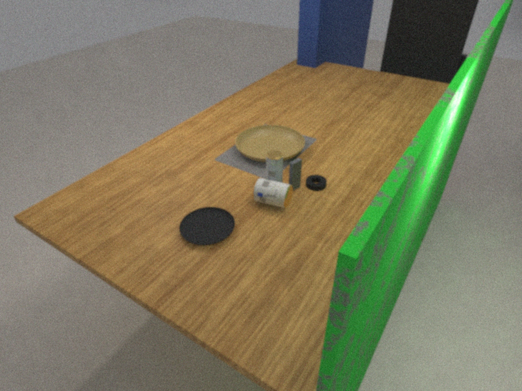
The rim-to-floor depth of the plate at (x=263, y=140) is 1.3 inches.
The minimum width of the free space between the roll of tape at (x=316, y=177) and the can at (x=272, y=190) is 3.2 inches.
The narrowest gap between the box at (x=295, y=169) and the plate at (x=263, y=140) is 5.0 inches.
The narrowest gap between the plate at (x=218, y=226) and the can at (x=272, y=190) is 3.5 inches.
